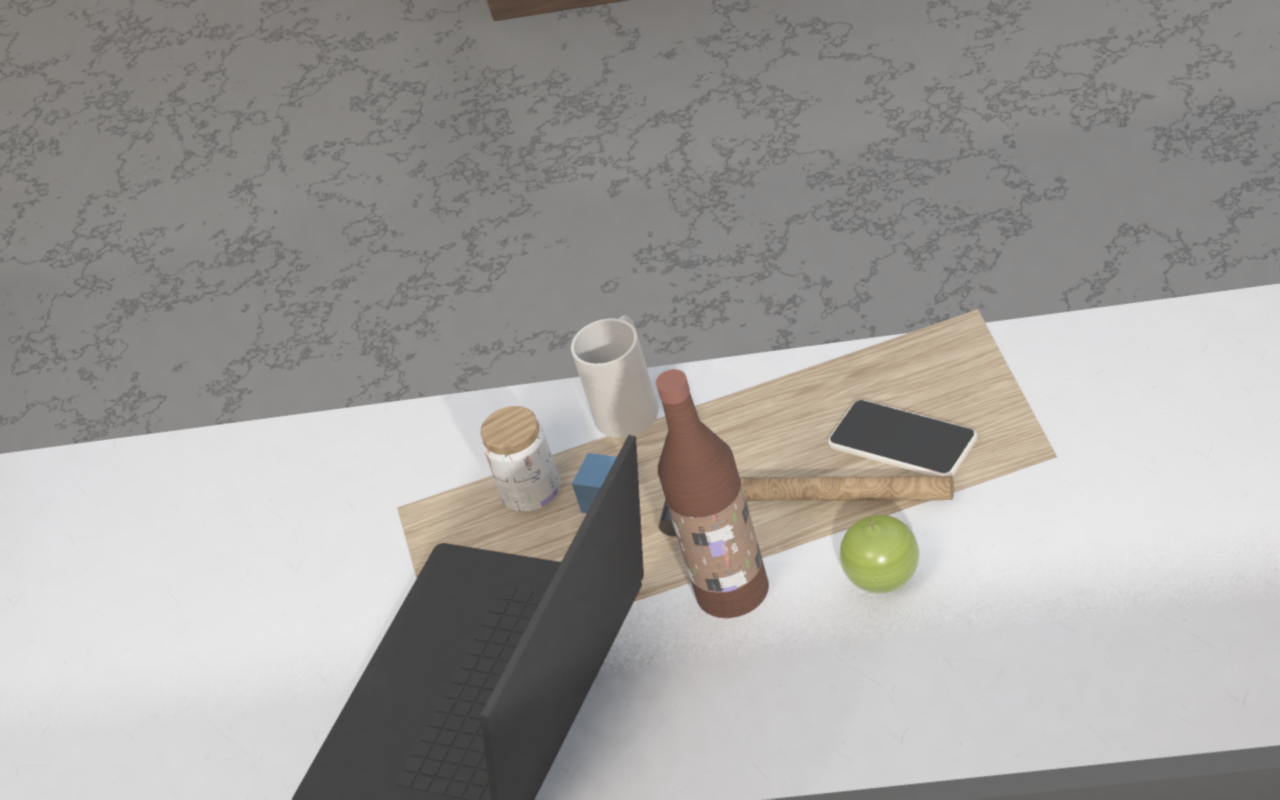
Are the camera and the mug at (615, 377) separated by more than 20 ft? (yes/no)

No.

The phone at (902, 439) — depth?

9.9 ft.

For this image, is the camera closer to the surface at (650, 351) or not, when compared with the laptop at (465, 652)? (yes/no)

No.

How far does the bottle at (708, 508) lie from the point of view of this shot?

9.2 ft.

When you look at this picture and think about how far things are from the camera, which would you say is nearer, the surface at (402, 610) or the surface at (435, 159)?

The surface at (402, 610).

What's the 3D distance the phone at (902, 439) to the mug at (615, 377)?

1.0 ft.

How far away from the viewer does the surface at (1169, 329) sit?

10.1 ft.

